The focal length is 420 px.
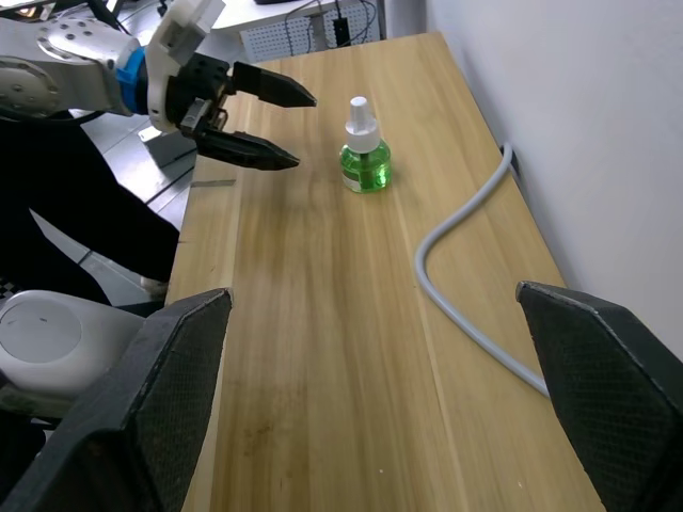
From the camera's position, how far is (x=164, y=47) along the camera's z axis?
0.944ft

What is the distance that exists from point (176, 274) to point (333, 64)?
0.32 m

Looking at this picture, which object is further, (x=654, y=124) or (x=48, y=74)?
(x=48, y=74)

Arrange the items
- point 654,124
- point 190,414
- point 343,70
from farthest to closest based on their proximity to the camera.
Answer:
point 343,70
point 654,124
point 190,414

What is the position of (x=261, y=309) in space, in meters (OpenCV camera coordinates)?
(-0.058, 0.041, 0.302)

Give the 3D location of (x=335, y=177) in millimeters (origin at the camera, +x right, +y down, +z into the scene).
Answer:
(-5, -68, 375)

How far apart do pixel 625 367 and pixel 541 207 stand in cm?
29.5

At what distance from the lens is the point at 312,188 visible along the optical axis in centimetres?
37.0

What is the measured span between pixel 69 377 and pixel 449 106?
0.42 m

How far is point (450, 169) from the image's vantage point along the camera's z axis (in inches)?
14.35

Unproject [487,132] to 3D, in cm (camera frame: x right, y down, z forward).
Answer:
(13.6, -11.3, 38.7)

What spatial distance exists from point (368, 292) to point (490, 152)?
0.587 feet

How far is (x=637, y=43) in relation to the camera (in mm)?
195

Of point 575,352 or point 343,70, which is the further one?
point 343,70

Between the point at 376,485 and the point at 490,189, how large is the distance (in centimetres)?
23.5

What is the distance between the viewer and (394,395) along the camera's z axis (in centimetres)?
25.5

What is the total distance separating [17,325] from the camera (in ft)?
1.06

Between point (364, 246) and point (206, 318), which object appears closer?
point (206, 318)

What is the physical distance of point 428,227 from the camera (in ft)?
1.08

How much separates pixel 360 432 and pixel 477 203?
196 millimetres

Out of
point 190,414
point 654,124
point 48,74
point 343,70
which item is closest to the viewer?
point 190,414

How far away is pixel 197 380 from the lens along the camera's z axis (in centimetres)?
8.0

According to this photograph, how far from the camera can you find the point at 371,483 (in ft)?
0.75
